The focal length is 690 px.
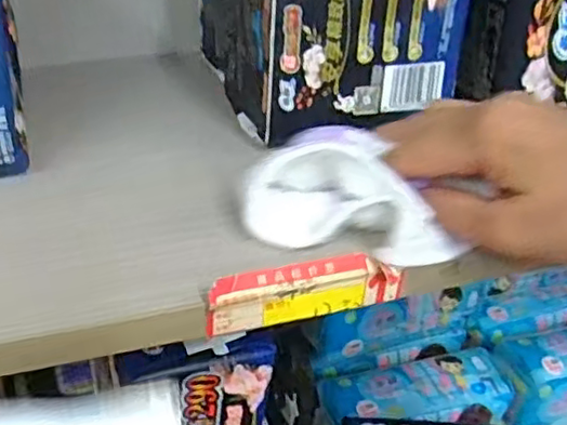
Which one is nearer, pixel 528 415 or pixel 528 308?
pixel 528 415

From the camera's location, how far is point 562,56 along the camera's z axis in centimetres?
42.2

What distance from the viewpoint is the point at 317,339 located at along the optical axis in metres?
0.559

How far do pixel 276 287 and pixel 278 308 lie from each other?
12mm

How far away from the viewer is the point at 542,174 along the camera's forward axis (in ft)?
0.914

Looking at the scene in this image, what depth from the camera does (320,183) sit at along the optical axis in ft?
1.046

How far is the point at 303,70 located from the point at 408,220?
0.113m

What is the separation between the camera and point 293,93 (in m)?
0.374

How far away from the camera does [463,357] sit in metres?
0.592

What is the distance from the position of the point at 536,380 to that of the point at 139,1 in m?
0.434

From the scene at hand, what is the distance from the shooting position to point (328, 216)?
31.4cm

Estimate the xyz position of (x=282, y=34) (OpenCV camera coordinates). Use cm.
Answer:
(-0.2, -8.9, 36.0)

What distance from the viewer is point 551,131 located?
27.8 cm

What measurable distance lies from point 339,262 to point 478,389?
0.331 m

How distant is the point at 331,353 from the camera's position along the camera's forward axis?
0.556 m

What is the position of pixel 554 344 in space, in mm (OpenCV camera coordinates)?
(230, 116, 606)

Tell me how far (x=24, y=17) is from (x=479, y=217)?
0.339m

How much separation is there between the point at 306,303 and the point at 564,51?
0.235 m

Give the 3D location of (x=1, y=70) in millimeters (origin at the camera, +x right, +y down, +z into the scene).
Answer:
(-132, -65, 316)
